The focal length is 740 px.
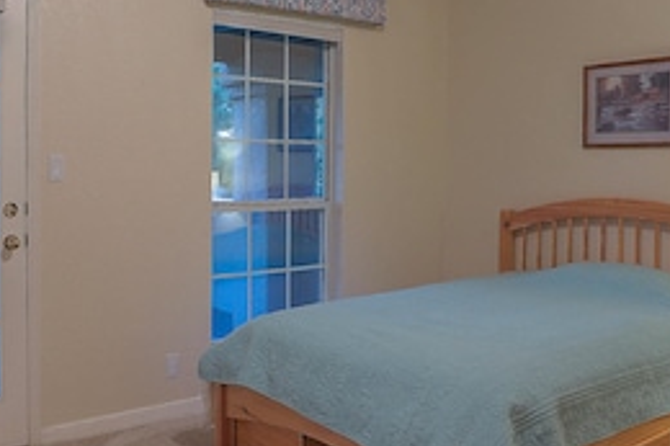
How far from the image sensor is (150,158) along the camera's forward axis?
3414mm

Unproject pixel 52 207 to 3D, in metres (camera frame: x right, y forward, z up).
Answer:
(-1.24, 3.13, 0.07)

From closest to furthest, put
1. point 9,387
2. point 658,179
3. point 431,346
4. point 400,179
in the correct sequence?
1. point 431,346
2. point 9,387
3. point 658,179
4. point 400,179

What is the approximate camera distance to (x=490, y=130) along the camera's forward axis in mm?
4385

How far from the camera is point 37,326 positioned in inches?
123

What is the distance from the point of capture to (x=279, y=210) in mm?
4027

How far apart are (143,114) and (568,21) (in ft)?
7.59

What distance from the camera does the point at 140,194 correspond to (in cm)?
340

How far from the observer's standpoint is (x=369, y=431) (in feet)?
7.69

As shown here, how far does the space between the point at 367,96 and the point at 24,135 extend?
1.95 meters

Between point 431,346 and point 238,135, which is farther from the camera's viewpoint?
point 238,135

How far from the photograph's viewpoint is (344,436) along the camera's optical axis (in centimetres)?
244

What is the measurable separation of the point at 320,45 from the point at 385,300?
165cm

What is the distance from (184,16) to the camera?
11.3ft

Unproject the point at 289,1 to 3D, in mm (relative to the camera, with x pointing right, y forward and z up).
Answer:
(-243, 3707, 1148)

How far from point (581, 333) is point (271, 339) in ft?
3.63

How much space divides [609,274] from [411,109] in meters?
1.53

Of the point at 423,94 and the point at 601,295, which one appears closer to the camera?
the point at 601,295

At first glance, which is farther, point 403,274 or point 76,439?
point 403,274

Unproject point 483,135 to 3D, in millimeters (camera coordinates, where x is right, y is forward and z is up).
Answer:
(868, 4432, 536)

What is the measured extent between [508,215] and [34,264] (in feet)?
8.36

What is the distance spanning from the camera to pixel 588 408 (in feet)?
7.57

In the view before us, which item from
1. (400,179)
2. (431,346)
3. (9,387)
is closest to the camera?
(431,346)
